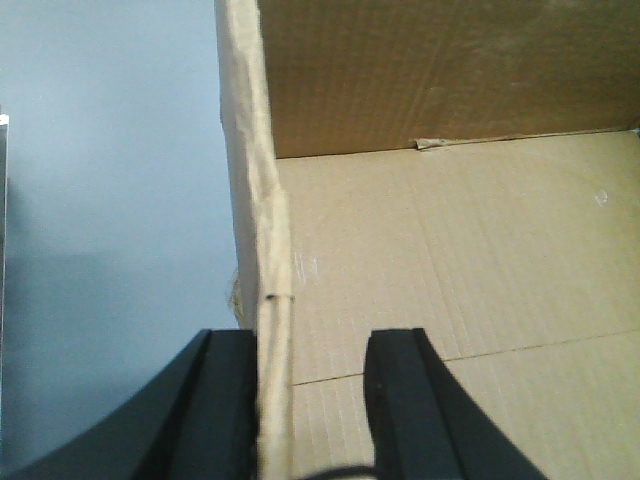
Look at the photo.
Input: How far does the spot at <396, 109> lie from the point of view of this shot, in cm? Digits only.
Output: 31.2
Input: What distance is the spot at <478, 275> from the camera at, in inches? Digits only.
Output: 12.4
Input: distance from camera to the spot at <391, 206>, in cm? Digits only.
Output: 33.7
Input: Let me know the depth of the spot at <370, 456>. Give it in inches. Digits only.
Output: 10.5
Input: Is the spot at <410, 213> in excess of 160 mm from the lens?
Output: yep
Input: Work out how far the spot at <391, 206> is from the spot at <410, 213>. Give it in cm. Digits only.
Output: 1.4
